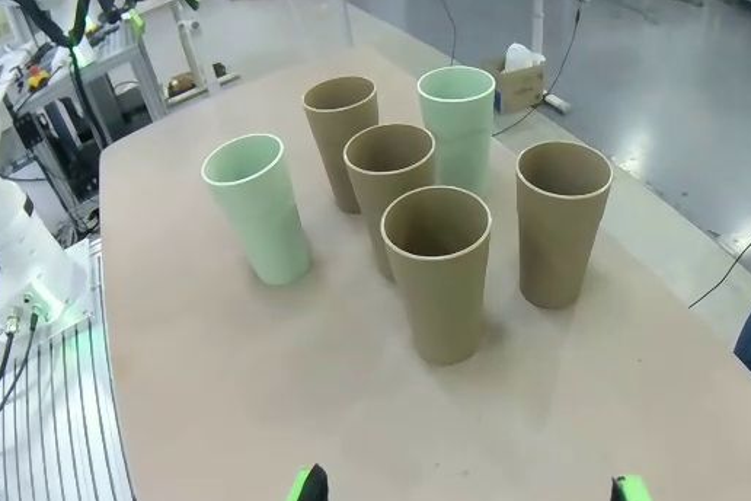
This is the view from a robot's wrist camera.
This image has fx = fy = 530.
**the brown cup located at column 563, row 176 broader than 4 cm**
Yes

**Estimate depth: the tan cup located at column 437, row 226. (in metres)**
Roughly 0.454 m.

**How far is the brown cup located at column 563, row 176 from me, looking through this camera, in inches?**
The depth is 19.1 in.

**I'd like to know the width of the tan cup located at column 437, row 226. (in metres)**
I'd put it at 0.073 m.

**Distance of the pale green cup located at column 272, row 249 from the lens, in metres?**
Close to 0.546 m.

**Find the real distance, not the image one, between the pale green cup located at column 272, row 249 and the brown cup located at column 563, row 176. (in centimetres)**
Estimated: 31.2 cm.

